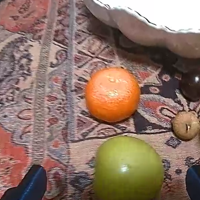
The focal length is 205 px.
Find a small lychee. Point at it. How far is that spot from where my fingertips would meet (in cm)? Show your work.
Where the fingertips would meet: pixel (115, 166), depth ≈ 13.1 cm
Small lychee: pixel (185, 125), depth ≈ 15.4 cm
Forward = object depth - fingertip depth = 15.4 - 13.1 = 2.3 cm
Right of the fingertips ≈ 5.5 cm
Down from the fingertips ≈ -2.4 cm
Total distance = √(forward² + right² + down²) = √(2.3² + 5.5² + (-2.4)²) = 6.4 cm
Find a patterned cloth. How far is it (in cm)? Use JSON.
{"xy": [2, 92], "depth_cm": 19.7}
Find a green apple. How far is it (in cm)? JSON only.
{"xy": [129, 173], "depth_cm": 11.3}
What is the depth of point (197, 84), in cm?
17.3
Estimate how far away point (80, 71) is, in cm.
20.8
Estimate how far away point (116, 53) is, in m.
0.221
